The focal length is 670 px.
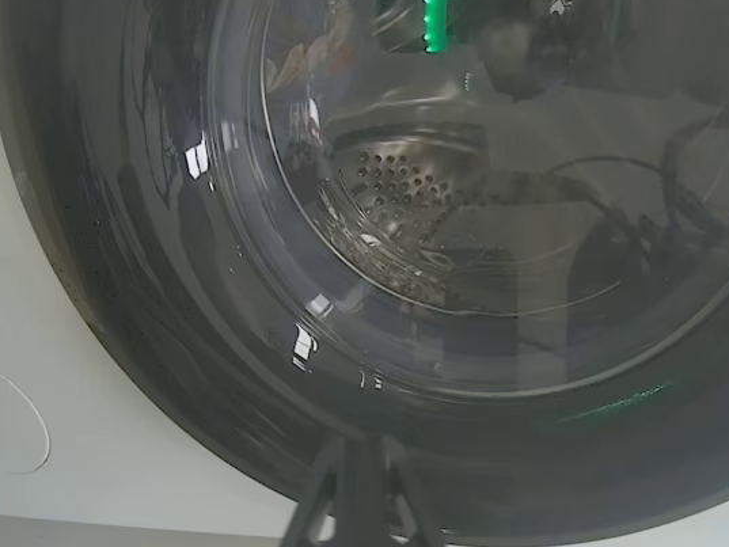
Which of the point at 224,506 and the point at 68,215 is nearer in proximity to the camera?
the point at 68,215

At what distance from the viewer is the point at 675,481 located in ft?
1.171

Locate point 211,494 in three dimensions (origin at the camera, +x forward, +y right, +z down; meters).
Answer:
(0.484, -0.114, 0.165)

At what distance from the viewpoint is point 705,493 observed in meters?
0.354

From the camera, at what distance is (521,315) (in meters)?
0.381

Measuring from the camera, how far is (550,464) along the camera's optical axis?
1.218ft

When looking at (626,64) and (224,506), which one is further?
(224,506)

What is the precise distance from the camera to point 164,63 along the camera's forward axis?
1.075 feet

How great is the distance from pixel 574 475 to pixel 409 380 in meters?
0.110

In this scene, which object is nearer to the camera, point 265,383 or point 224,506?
point 265,383

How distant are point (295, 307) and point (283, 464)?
96mm

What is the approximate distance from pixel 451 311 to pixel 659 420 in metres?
0.130

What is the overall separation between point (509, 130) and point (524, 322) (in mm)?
109

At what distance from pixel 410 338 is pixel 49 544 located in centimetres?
51.7

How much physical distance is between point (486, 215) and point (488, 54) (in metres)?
0.081

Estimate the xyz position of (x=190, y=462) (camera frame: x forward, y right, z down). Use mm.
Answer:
(472, -125, 137)

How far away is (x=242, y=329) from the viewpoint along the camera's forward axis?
380 millimetres

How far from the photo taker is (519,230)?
1.189 ft

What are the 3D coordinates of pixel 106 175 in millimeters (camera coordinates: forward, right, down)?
(340, -129, -49)

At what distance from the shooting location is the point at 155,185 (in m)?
0.347

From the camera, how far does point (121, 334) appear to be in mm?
377
